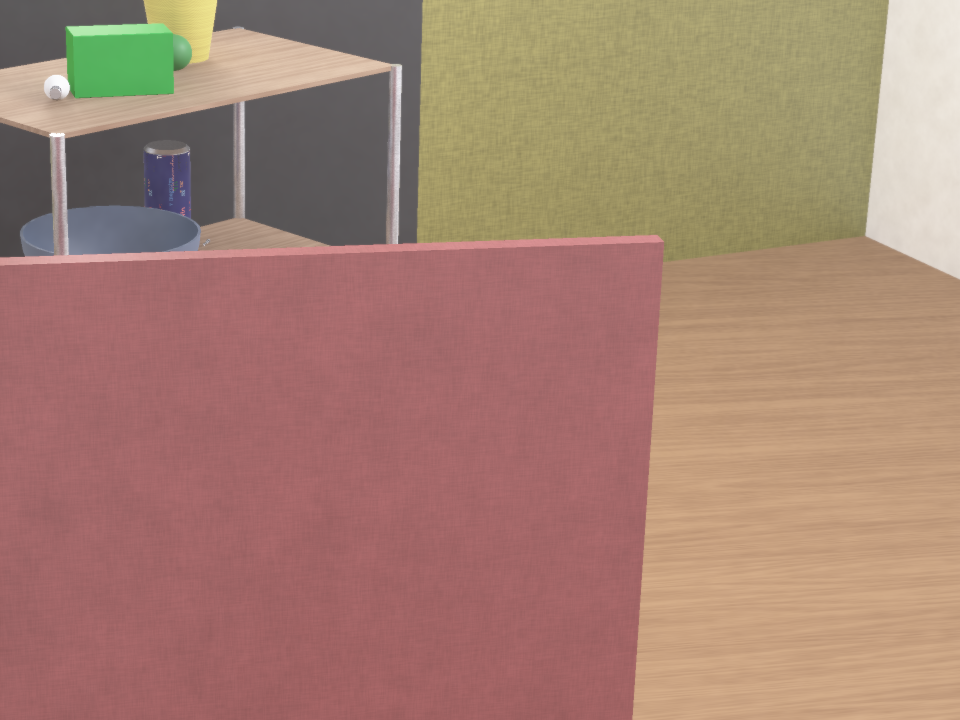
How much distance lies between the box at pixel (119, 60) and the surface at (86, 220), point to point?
About 0.8 ft
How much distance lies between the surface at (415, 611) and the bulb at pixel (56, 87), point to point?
About 2.3 ft
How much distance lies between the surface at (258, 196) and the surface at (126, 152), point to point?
About 0.6 ft
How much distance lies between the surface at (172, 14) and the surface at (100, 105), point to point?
About 0.7 ft
